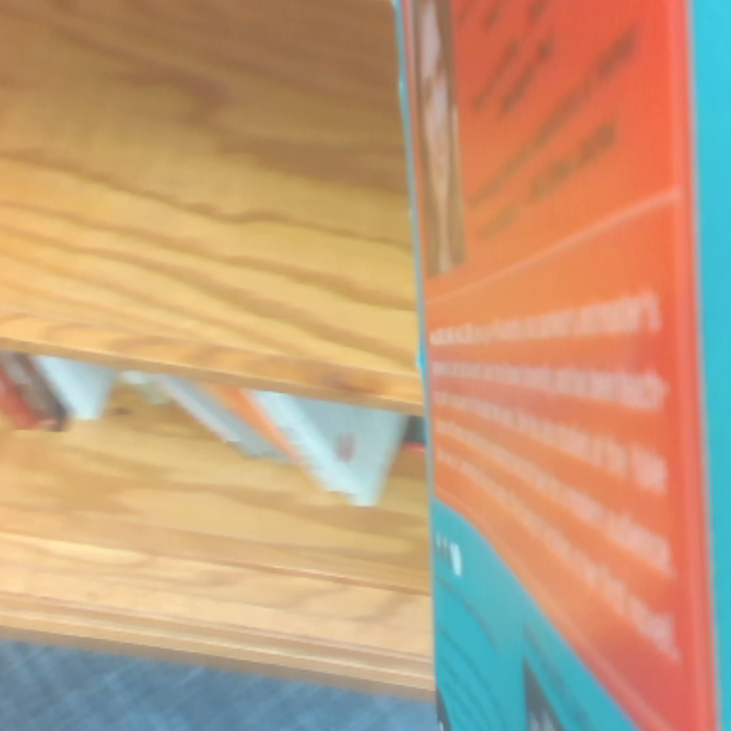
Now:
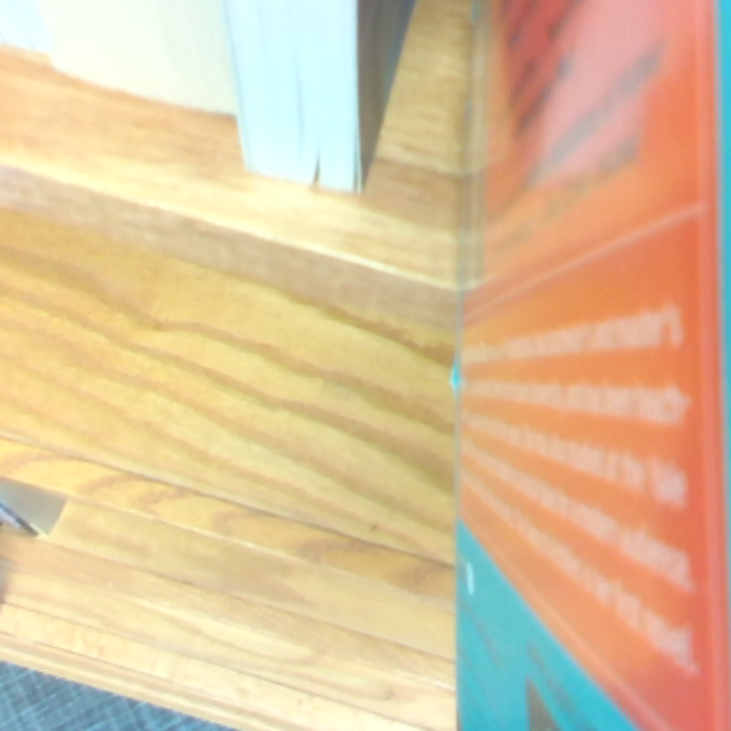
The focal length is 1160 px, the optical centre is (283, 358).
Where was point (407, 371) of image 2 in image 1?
[180, 218]
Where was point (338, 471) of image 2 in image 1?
[135, 290]
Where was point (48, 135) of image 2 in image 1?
out of view
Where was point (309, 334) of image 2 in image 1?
[103, 199]
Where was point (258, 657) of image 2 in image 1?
[102, 564]
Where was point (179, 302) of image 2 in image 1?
out of view
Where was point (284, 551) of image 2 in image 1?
[99, 350]
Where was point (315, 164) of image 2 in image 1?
out of view
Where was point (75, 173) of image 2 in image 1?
out of view
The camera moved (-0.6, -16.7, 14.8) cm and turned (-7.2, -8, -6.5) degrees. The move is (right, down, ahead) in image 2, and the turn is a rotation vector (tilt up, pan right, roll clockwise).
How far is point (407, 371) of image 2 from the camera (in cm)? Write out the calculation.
Same point in image 1: (180, 218)
Lens distortion: small
Corrected for the turn = (180, 218) rotated by (7.2, 8, 6.5) degrees = (367, 66)
Shift in y = 66 - 371 = -305 px
Pixels from centre = 66 - 358 = -292 px
Depth = (focal length × move down - pixels from centre × move ahead) / shift = (1160 × (-16.7) - (-292) × 14.8) / (-305) = (-19372 - (-4321.6)) / (-305) = -15050.4 / (-305) = 49.3 cm
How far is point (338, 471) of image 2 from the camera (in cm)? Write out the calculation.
Same point in image 1: (135, 290)
Lens distortion: small
Corrected for the turn = (135, 290) rotated by (7.2, 8, 6.5) degrees = (314, 136)
Shift in y = 136 - 471 = -335 px
Pixels from centre = 136 - 358 = -222 px
Depth = (focal length × move down - pixels from centre × move ahead) / shift = (1160 × (-16.7) - (-222) × 14.8) / (-335) = (-19372 - (-3285.6)) / (-335) = -16086.4 / (-335) = 48.0 cm
